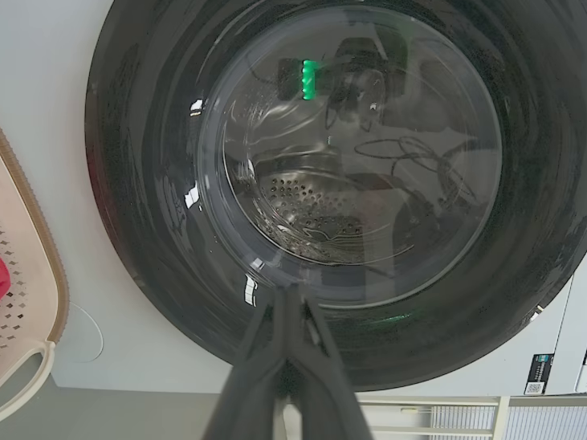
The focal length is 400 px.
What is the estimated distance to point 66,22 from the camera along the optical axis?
33.4 cm

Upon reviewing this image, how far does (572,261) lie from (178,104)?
14.20 inches

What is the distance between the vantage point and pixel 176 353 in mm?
478

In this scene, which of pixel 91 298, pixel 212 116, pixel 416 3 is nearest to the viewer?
pixel 416 3

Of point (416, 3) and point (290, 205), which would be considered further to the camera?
point (290, 205)

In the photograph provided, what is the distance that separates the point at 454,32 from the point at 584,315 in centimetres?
31.0

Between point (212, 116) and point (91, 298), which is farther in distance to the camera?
point (91, 298)

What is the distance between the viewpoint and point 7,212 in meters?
0.384

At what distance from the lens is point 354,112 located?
355 mm

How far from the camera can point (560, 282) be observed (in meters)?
0.335

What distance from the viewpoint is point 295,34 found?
332mm

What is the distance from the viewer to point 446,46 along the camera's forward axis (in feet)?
1.031

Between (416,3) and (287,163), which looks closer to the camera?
(416,3)

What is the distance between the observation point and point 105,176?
14.09 inches

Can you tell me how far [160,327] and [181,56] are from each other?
0.307 meters

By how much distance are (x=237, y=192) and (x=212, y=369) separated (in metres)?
0.233

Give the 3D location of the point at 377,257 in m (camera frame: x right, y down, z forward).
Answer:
(0.086, 0.039, 0.401)

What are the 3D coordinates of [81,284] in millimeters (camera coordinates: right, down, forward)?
(-246, 75, 452)

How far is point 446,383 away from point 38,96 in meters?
0.521

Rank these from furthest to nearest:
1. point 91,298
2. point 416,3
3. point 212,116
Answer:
point 91,298
point 212,116
point 416,3

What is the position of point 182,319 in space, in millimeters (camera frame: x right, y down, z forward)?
(-113, 102, 399)

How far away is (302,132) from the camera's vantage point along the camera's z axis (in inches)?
14.51

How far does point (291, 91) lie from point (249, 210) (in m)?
0.127
